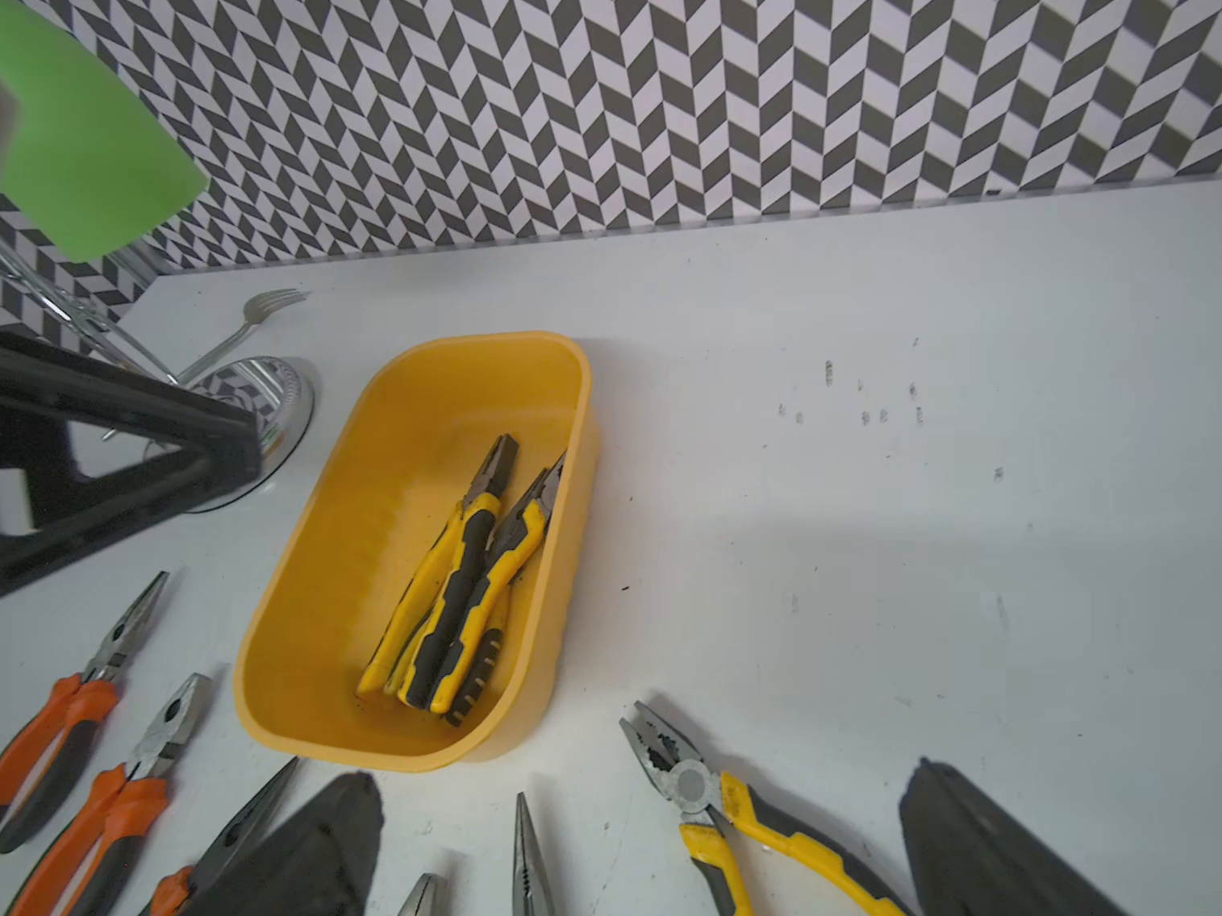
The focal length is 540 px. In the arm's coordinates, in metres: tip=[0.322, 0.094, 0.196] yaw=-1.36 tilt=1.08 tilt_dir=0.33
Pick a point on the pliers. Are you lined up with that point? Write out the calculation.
Pliers: pixel (709, 793)
Going straight down, the gripper lands at: (694, 841)
Offset right in the image ≈ 0.008 m
Offset up in the image ≈ 0.018 m
Image right, in the arm's axes = (cos(yaw), sin(yaw)) = (cos(-1.36), sin(-1.36)) = (0.209, -0.978)
Image up, in the arm's axes = (-sin(yaw), cos(yaw)) = (0.978, 0.209)
Move = offset right * image right + offset up * image up = 0.008 * (0.209, -0.978) + 0.018 * (0.978, 0.209) = (0.019, -0.004) m
Target = tip + move = (0.322, 0.094) + (0.019, -0.004) = (0.341, 0.090) m
Length of the move = sqrt(0.019^2 + (-0.004)^2) = 0.019 m
Lined up (within 0.02 m)? 0.019 < 0.02, so yes
